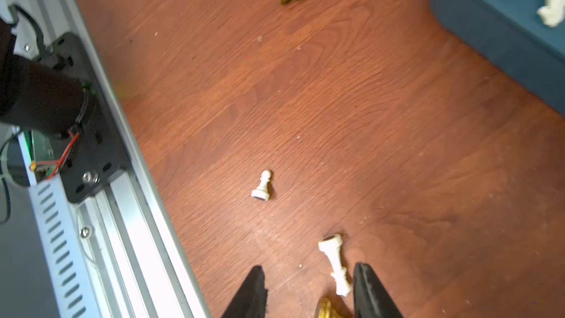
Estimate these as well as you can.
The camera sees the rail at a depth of 24 cm.
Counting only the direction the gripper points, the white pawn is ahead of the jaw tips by 12 cm.
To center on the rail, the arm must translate left.
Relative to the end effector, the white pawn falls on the left.
